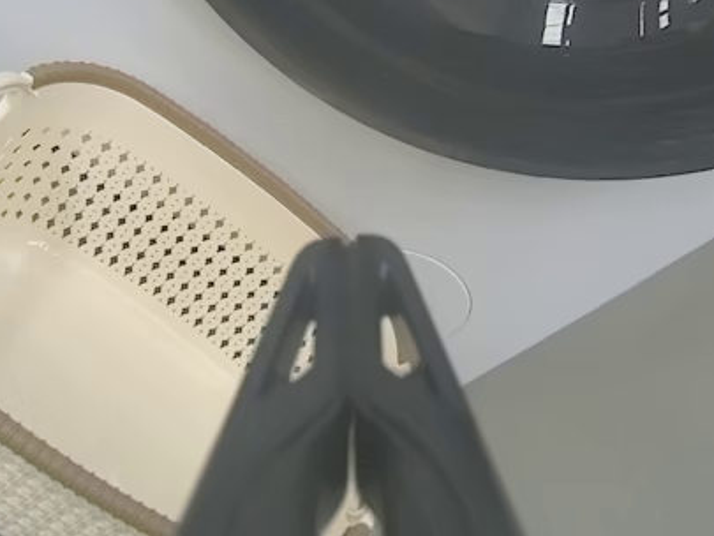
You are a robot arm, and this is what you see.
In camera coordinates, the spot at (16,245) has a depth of 552 millimetres.
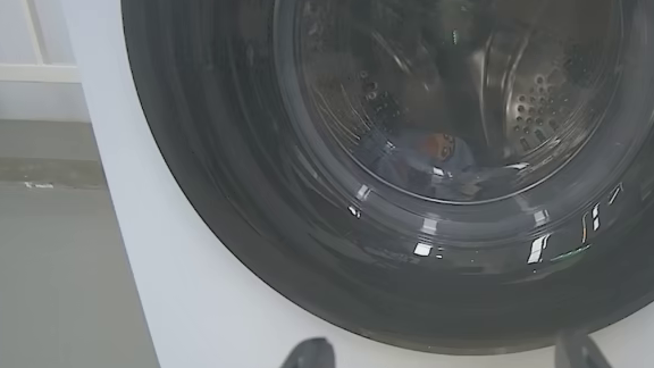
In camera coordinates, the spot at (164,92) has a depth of 429 millimetres.
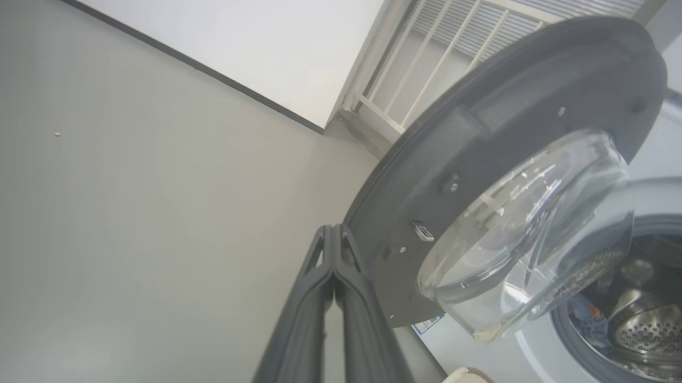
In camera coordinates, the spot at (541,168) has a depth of 229 millimetres.
